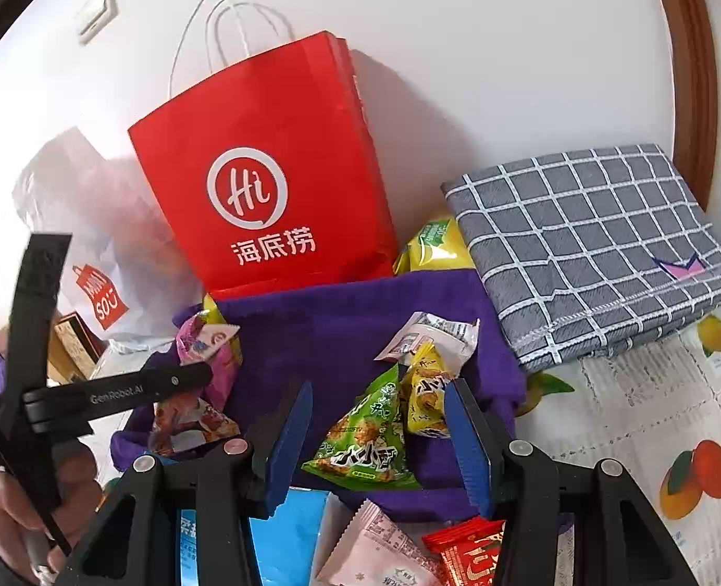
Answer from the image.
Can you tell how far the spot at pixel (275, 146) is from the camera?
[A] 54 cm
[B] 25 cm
B
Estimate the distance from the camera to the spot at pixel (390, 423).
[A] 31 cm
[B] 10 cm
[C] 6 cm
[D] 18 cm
D
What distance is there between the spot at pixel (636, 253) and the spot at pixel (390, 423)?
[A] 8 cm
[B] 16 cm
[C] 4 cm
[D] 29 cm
D
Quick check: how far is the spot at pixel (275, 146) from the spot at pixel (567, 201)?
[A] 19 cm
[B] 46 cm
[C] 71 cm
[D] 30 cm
D
